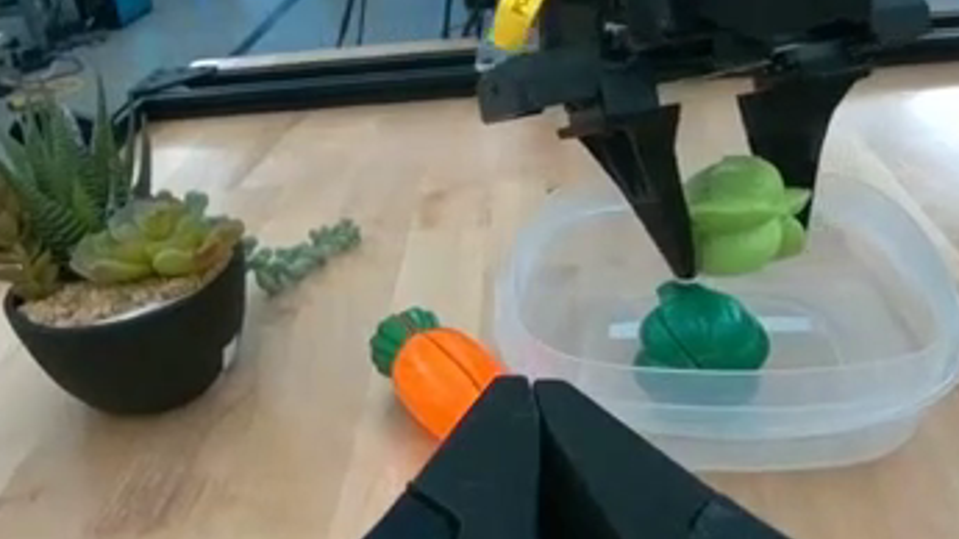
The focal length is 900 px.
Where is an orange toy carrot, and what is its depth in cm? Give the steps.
Location: (429, 357)
Endpoints: (399, 394), (460, 333)
Apparent size = √((460 − 399)² + (394 − 333)²) = 86 px
Actual size ≈ 3.4 cm
Distance = focal length × actual size / apparent size = 900 × 3.4 / 86 = 35.6 cm
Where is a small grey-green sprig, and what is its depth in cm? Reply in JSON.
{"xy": [279, 265], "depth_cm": 48.5}
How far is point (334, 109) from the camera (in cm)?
73.7
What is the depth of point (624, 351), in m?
0.393
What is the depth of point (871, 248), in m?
0.407
